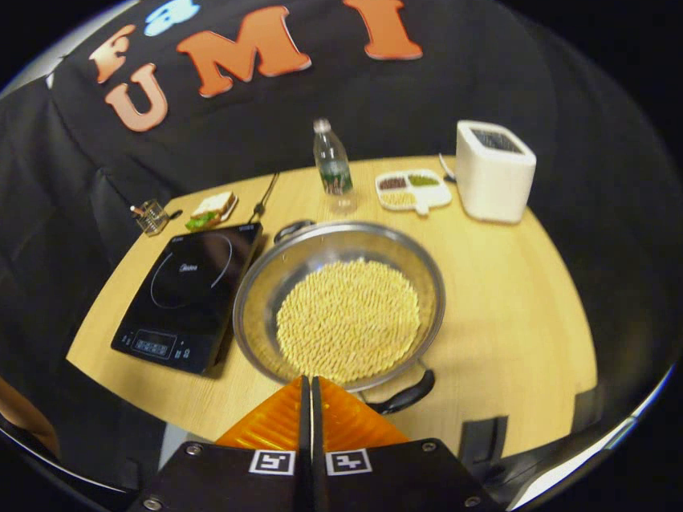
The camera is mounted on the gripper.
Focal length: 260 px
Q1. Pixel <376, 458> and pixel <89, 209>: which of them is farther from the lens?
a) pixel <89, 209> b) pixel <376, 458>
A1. a

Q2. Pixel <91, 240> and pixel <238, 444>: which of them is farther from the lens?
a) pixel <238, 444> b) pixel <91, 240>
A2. b

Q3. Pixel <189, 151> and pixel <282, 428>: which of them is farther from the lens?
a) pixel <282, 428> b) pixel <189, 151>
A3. b

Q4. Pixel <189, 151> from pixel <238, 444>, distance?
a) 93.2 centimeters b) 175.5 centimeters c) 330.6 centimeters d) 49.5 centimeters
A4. a

